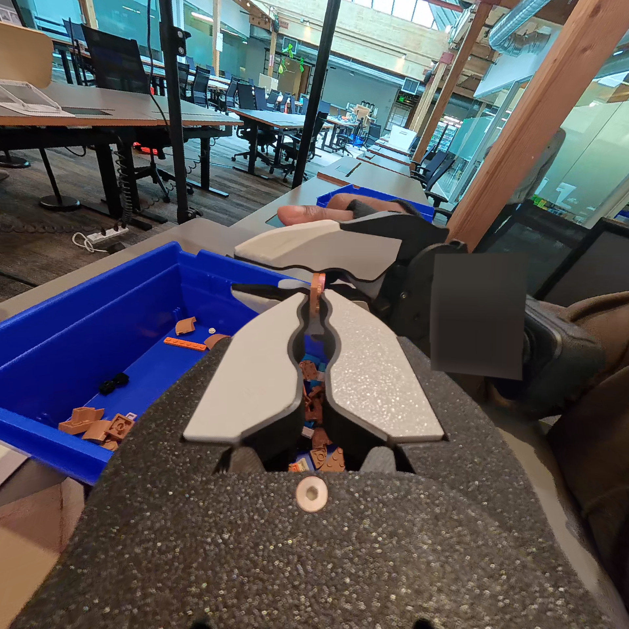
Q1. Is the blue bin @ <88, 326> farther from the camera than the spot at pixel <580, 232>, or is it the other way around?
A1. the spot at pixel <580, 232>

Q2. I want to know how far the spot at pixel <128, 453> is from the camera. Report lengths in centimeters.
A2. approximately 6 centimeters

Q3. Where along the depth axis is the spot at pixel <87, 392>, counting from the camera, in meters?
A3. approximately 0.24 meters

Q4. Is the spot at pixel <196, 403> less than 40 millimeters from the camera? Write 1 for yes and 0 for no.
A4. 0

